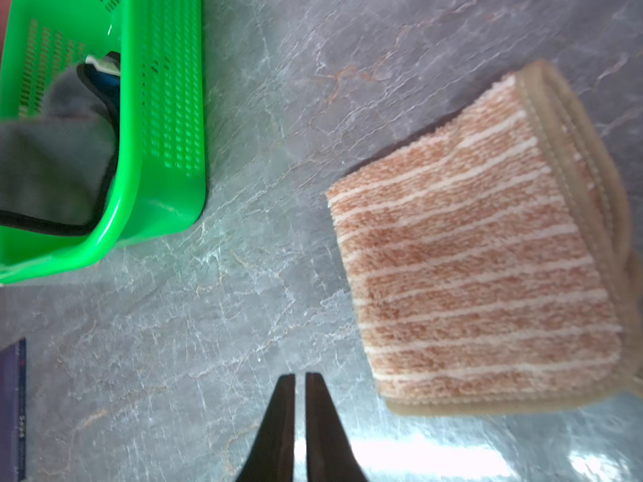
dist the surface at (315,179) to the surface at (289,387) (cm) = 15.1
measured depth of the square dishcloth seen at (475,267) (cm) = 14.5
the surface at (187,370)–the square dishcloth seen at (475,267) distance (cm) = 25.0
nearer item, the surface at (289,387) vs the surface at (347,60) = surface at (289,387)
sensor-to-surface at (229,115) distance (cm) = 25.8
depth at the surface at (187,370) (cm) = 24.7
